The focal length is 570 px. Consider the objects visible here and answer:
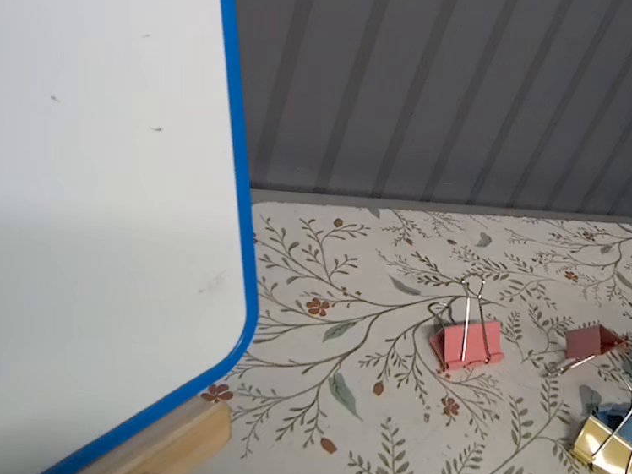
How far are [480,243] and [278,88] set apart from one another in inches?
8.45

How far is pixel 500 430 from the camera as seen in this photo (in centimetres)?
35.3

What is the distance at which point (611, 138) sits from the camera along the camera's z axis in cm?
57.9

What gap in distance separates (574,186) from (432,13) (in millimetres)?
293

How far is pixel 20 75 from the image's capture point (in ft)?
0.535

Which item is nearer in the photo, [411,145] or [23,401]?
[23,401]

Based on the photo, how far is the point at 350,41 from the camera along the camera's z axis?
0.445 metres

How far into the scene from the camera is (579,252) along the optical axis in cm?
53.5

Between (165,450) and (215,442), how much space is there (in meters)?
0.019

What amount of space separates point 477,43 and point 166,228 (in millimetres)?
358

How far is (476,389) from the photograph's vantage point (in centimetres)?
37.4

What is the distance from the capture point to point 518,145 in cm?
55.4

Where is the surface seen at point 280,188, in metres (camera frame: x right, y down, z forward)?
(-0.024, -0.041, 0.519)

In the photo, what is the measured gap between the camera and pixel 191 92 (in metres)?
0.196

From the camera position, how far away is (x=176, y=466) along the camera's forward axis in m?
0.206

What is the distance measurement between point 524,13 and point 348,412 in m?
0.339

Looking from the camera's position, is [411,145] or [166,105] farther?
[411,145]

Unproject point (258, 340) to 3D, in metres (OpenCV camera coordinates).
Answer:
(-0.029, 0.056, 0.365)

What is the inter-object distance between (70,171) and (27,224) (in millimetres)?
16

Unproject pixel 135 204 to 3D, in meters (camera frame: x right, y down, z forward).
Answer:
(-0.052, -0.010, 0.193)
